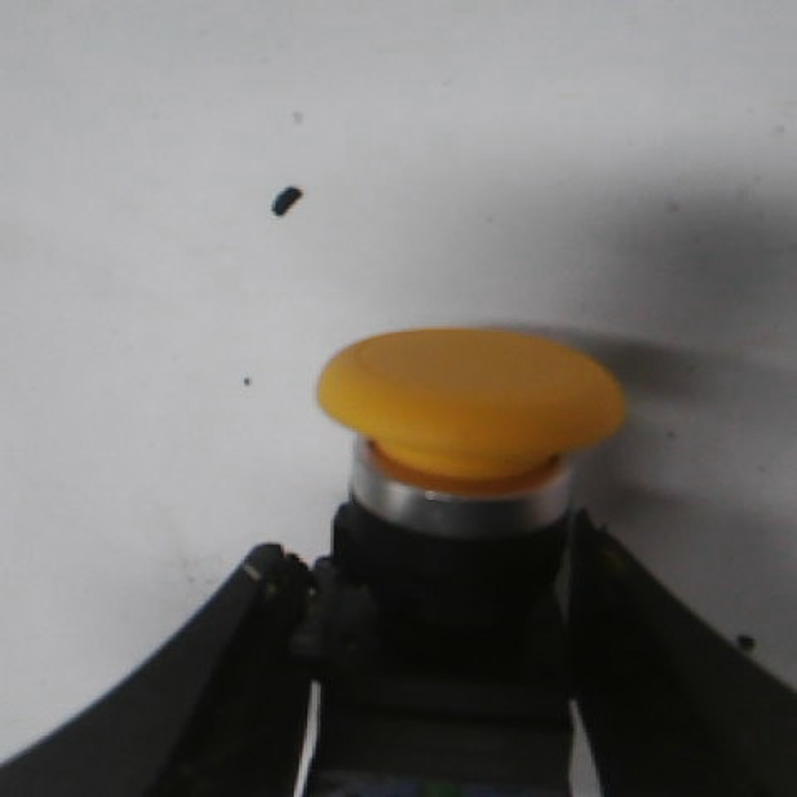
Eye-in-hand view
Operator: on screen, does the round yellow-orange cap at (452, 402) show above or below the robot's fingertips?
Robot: The round yellow-orange cap at (452, 402) appears above the robot's fingertips in the 2D image.
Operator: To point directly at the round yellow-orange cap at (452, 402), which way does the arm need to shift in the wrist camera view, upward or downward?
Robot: Camera frame says up.
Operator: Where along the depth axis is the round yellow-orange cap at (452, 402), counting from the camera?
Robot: Depth: 9.3 centimeters.
